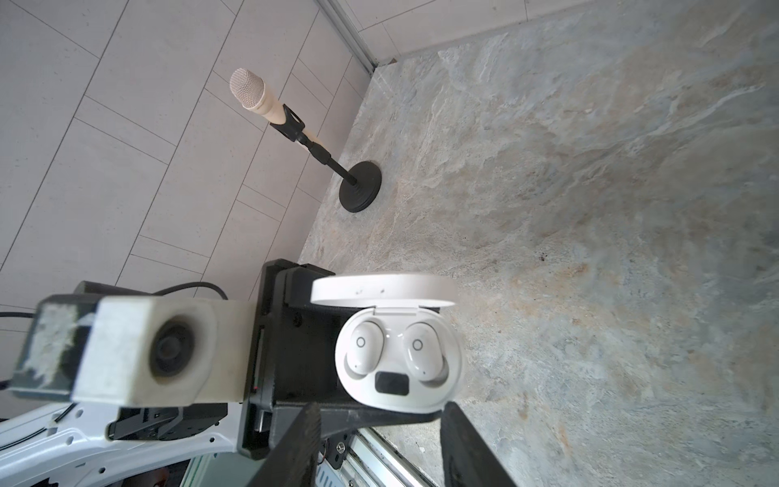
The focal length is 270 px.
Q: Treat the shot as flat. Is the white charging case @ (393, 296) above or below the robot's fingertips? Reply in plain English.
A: The white charging case @ (393, 296) appears above the robot's fingertips in the shot.
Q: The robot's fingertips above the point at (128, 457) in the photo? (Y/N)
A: Y.
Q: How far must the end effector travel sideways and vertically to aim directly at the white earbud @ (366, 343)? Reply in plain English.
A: In its own frame, the gripper should go toward the white earbud @ (366, 343) by 0.5 cm left and 0.7 cm up.
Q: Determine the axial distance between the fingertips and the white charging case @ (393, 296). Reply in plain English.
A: The gripper's remaining advance to be level with the white charging case @ (393, 296) is 1.9 cm.
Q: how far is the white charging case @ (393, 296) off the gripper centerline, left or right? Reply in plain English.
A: To line the gripper up with the white charging case @ (393, 296), it needs to move 0.5 cm right.
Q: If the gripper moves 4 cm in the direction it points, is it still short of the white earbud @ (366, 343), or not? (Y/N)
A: N
